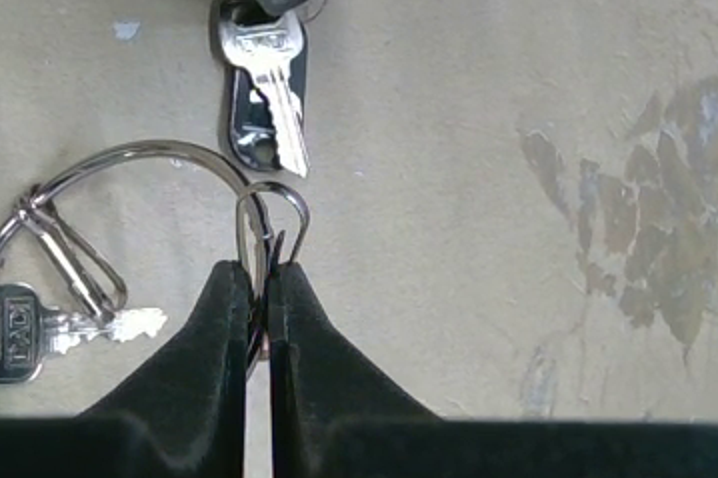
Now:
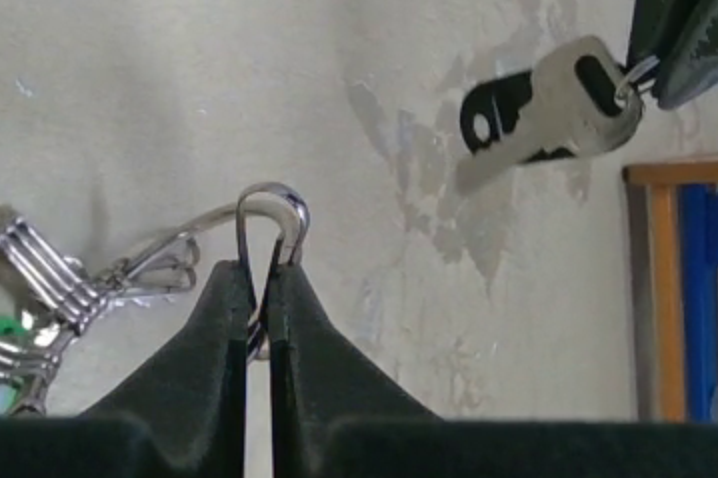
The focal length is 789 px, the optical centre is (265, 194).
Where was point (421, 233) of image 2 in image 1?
[604, 294]
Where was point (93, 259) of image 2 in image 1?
hidden
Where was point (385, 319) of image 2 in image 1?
[559, 389]
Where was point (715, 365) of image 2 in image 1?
out of view
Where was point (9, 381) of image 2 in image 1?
hidden
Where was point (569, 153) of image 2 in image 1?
moved
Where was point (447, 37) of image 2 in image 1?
[641, 74]
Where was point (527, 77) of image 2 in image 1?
moved
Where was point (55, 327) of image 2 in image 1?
hidden
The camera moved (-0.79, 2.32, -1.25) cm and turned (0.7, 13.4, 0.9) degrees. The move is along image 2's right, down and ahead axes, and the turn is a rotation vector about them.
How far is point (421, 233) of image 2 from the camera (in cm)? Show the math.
In image 1: (604, 294)
Lens distortion: small
Without the rotation = (604, 294) rotated by (-0.7, -13.4, -0.9) degrees = (404, 293)
Parallax in y = 293 - 233 = 60 px
Pixels from centre = 293 - 194 = 99 px
Depth = (focal length × move down - pixels from centre × move ahead) / parallax = (789 × 2.32 - 99 × (-1.25)) / 60 = (1830.48 - (-123.75)) / 60 = 1954.23 / 60 = 32.6 cm
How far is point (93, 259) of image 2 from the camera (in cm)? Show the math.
In image 1: hidden, so can't triangulate
Depth ≈ 23.0 cm
